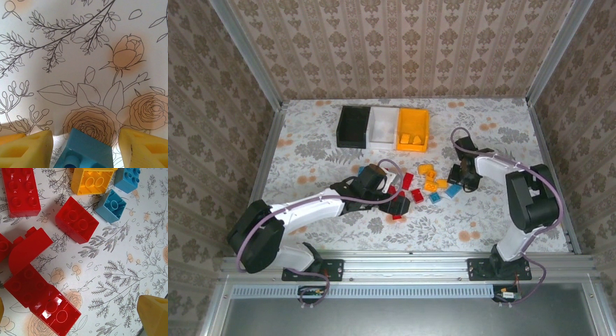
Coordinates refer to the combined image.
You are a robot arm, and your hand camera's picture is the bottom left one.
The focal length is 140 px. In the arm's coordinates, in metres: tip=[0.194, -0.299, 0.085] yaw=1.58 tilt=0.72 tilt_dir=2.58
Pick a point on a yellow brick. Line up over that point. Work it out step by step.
Yellow brick: at (93, 181)
Going straight down, the gripper lands at: (50, 292)
Offset right in the image ≈ 0.054 m
Offset up in the image ≈ 0.134 m
Image right, in the arm's axes = (cos(yaw), sin(yaw)) = (cos(1.58), sin(1.58)) = (-0.009, 1.000)
Image up, in the arm's axes = (-sin(yaw), cos(yaw)) = (-1.000, -0.009)
Move = offset right × image right + offset up × image up = 0.054 × (-0.009, 1.000) + 0.134 × (-1.000, -0.009) = (-0.134, 0.053) m
Target = tip + move = (0.194, -0.299) + (-0.134, 0.053) = (0.060, -0.246) m
Distance to move = √((-0.134)² + 0.053²) = 0.144 m
Lined up before moving (within 0.02 m)? 0.144 ≥ 0.02, so no
